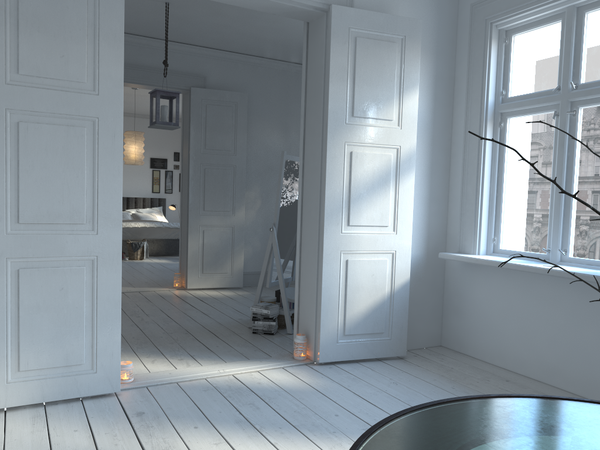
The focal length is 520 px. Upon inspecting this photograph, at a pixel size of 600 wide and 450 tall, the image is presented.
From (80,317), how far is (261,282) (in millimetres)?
1829

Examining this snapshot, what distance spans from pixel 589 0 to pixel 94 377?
3519 mm

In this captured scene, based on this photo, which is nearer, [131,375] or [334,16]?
[131,375]

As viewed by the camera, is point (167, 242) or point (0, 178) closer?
point (0, 178)

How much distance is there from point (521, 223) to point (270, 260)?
195 cm

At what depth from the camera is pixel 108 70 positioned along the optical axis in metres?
2.69

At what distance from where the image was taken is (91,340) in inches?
108

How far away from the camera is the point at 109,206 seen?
8.98 feet

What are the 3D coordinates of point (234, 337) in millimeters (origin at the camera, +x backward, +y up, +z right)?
(-4087, -812, -514)

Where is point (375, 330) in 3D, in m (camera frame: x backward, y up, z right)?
(-3.58, -0.66, 0.52)

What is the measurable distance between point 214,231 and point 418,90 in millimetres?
3311

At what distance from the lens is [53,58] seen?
2561 mm

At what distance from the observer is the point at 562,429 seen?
140 cm

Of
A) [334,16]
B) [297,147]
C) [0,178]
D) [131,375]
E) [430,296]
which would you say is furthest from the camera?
[297,147]

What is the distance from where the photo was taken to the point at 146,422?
99.0 inches

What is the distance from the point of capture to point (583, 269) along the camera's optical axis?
9.88 feet

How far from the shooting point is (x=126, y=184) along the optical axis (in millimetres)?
11116

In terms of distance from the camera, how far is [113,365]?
2.81 metres

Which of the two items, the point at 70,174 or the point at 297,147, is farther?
the point at 297,147

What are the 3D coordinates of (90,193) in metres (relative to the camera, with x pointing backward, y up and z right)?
(-2.70, 0.22, -1.09)

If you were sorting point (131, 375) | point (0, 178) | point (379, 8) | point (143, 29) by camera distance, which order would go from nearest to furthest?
point (0, 178) → point (131, 375) → point (379, 8) → point (143, 29)

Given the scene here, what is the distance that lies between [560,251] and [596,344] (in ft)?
1.89

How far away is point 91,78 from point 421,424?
2.29m
